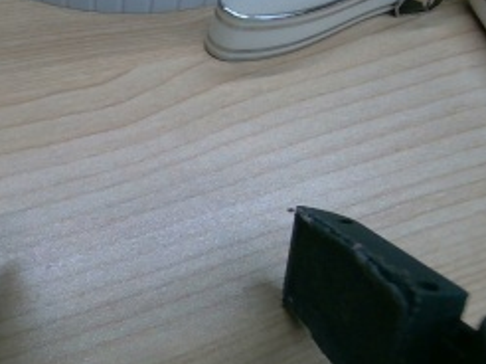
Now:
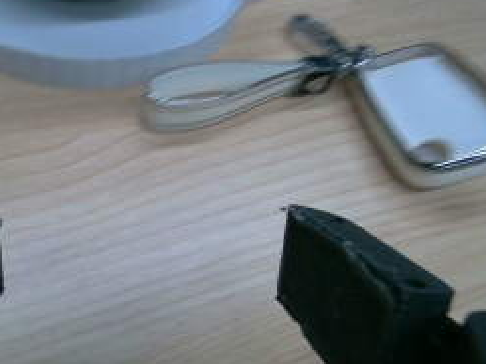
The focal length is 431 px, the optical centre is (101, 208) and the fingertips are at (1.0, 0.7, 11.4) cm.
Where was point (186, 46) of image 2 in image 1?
out of view
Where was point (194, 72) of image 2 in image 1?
out of view
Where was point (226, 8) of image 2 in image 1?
out of view
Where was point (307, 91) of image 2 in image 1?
[414, 7]
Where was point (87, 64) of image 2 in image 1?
out of view
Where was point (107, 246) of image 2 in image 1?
[177, 198]
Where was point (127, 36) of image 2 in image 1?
out of view
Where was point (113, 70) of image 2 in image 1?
out of view
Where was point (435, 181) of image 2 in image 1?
out of view
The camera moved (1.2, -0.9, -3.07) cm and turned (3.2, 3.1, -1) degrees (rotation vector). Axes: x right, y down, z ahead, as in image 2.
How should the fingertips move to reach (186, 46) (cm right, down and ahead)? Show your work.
Match in image 1: out of view, so can't triangulate
Depth by eye ≈ 19.0 cm
Right of the camera = (x − centre x) × depth ÷ focal length = (186 − 101) × 19.0 ÷ 431 = 3.7 cm
Down from the camera = (y − centre y) × depth ÷ focal length = (46 − 208) × 19.0 ÷ 431 = -7.1 cm
Offset = (right, down, depth) − fingertips = (3.7, -7.1, 19.0) − (1.0, 0.7, 11.4) = (2.7, -7.8, 7.6) cm
Between the fingers? no
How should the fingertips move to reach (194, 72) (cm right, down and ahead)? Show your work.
Match in image 1: out of view, so can't triangulate
Depth by eye ≈ 17.9 cm
Right of the camera = (x − centre x) × depth ÷ focal length = (194 − 101) × 17.9 ÷ 431 = 3.9 cm
Down from the camera = (y − centre y) × depth ÷ focal length = (72 − 208) × 17.9 ÷ 431 = -5.6 cm
Offset = (right, down, depth) − fingertips = (3.9, -5.6, 17.9) − (1.0, 0.7, 11.4) = (2.9, -6.3, 6.5) cm
Between the fingers? no
